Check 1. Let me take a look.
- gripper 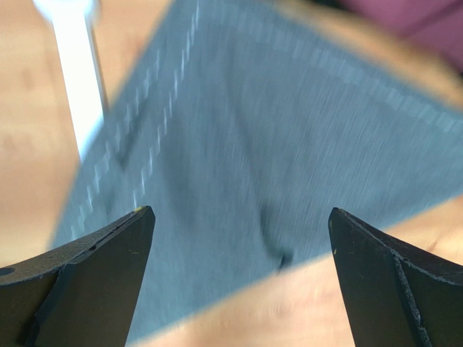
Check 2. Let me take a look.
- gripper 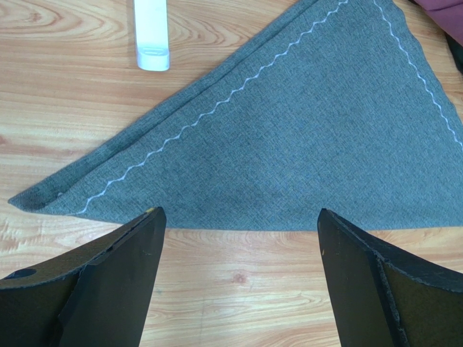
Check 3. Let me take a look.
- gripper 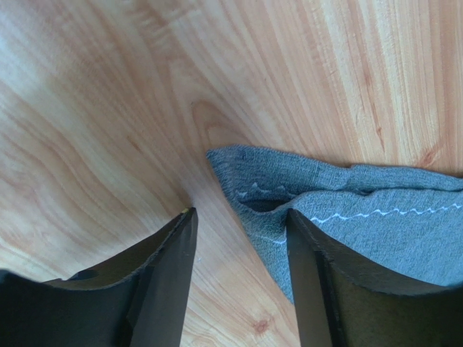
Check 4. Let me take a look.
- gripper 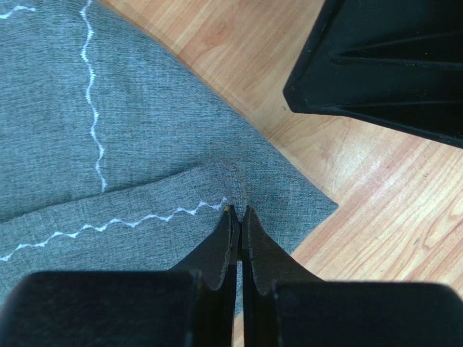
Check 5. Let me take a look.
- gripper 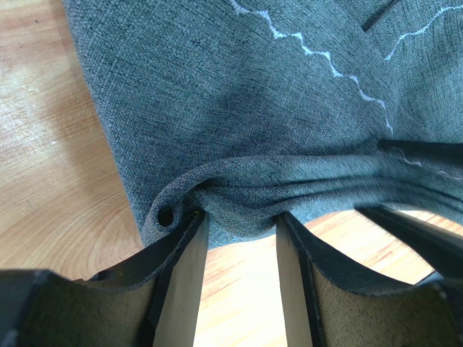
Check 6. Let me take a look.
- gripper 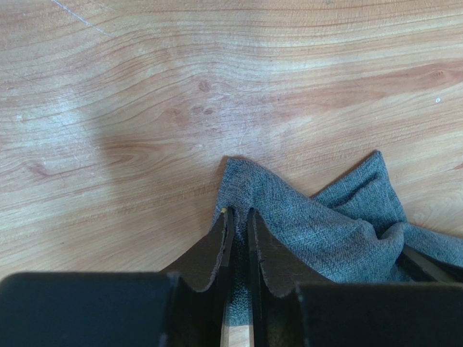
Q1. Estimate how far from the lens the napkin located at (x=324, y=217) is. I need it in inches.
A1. 6.7in

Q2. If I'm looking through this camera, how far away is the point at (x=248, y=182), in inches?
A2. 6.2in

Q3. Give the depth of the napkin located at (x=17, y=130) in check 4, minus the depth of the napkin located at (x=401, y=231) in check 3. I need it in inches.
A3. -1.3in

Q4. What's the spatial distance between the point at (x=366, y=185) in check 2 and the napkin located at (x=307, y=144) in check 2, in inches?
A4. 4.0in

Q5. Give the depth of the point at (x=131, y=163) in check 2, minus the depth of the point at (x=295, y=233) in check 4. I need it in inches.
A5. 5.0in

